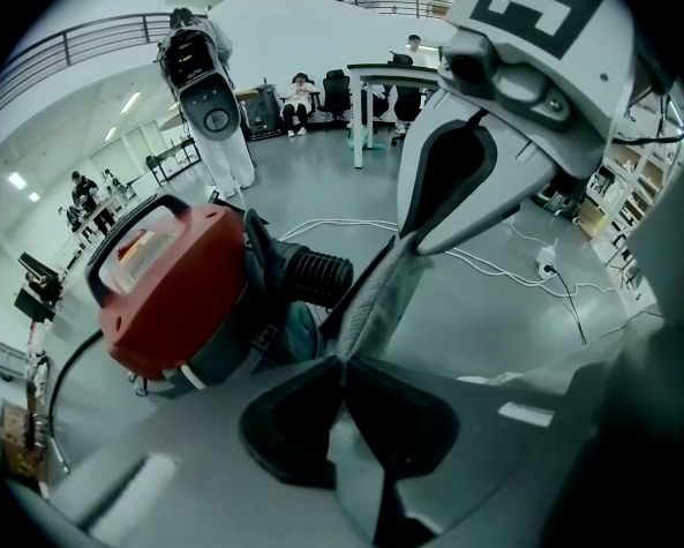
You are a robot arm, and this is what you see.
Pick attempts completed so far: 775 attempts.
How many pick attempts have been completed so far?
So far, 775 attempts have been completed.
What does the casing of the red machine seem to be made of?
It seems to be made of hard plastic.
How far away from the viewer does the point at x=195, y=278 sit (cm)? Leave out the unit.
11.1
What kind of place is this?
It looks like a large indoor lab or workshop with desks, chairs and shelves.
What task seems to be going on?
The gripper seems to be handling a red and grey vacuum-like machine, perhaps for cleaning.
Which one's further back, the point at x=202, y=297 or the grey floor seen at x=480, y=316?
grey floor seen at x=480, y=316
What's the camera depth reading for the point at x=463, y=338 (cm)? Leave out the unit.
45.8
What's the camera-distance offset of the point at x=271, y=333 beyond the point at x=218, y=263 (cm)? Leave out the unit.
3.7
